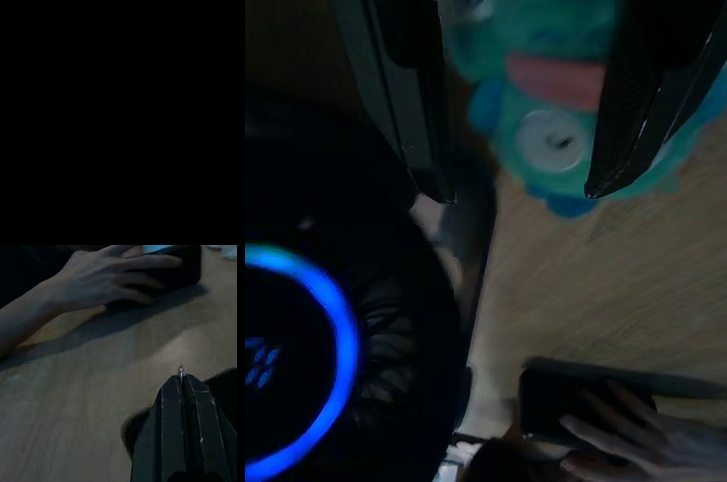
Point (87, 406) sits twenty-eight centimetres from the camera.
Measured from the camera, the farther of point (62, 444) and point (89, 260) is point (89, 260).
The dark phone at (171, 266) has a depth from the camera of thirty-seven centimetres.
